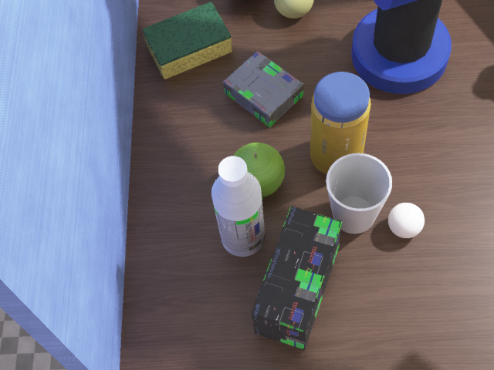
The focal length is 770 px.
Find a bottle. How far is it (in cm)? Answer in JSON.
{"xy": [238, 208], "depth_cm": 82.2}
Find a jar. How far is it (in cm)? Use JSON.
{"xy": [338, 119], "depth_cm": 85.6}
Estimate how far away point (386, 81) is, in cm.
100.9
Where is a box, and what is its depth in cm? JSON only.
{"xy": [296, 277], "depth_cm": 83.7}
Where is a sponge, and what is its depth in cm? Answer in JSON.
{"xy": [187, 40], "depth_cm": 104.6}
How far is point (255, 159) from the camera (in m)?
0.923
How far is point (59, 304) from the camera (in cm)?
65.5
